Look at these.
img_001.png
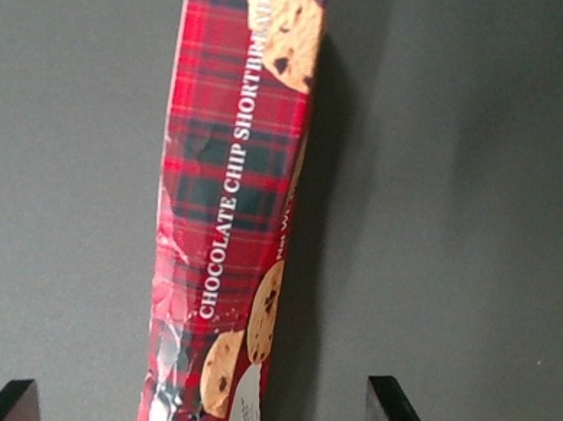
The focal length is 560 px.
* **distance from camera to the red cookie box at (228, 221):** 163mm
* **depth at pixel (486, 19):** 239mm
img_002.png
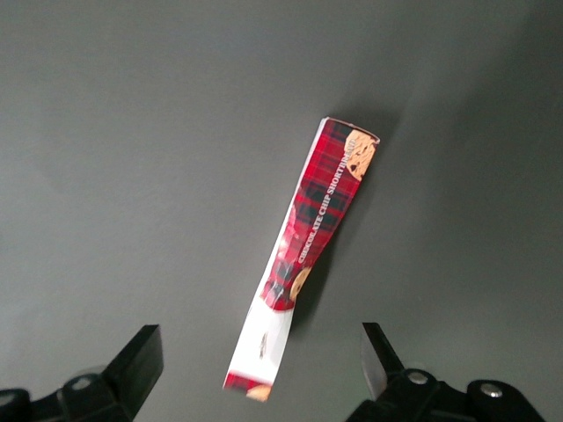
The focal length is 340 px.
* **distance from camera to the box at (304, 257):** 248mm
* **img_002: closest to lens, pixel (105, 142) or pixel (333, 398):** pixel (105, 142)
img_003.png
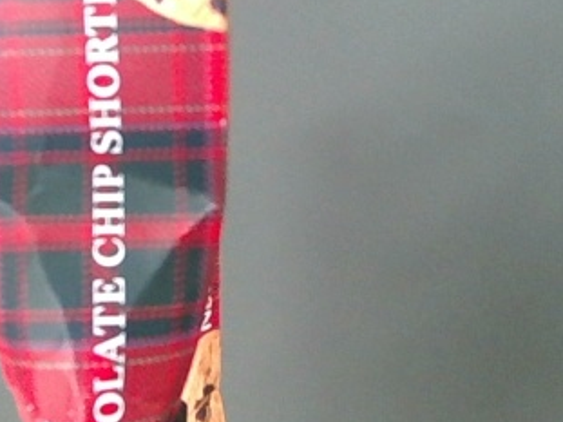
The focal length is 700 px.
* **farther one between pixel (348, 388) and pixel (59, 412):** pixel (348, 388)
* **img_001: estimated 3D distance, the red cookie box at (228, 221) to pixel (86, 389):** 150mm
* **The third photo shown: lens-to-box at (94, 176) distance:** 79mm
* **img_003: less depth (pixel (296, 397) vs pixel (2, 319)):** pixel (2, 319)
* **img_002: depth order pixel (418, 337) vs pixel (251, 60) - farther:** pixel (418, 337)
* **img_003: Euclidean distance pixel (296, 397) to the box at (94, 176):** 441mm
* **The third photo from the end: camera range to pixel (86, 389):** 262mm
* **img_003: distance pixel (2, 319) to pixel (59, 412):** 14mm
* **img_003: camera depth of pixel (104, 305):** 82mm
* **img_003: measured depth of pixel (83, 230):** 80mm
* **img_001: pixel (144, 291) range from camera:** 255mm
